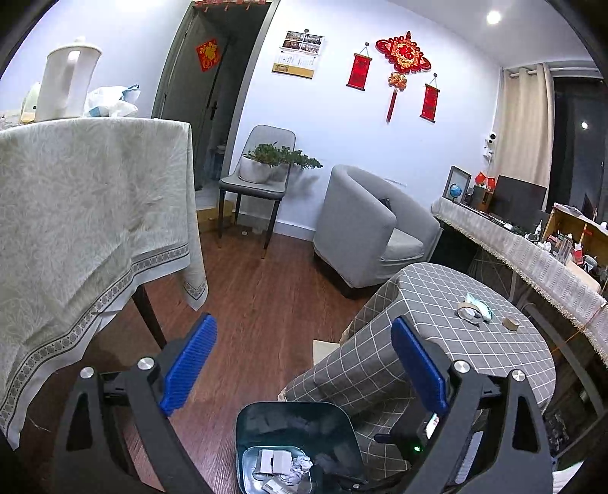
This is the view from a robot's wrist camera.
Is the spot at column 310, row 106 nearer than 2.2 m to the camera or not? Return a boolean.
True
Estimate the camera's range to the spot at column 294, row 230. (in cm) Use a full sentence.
The camera sees the spot at column 294, row 230 at a depth of 187.4 cm.
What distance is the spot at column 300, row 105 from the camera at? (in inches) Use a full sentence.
From the lens, the spot at column 300, row 105 is about 58.6 in away.
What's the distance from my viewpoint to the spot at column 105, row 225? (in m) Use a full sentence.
Seen from the camera, the spot at column 105, row 225 lies at a depth of 0.225 m.
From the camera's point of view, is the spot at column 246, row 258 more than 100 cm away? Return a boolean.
True
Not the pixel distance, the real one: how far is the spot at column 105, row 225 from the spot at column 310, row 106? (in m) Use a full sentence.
The Euclidean distance from the spot at column 105, row 225 to the spot at column 310, row 106 measures 1.672 m.
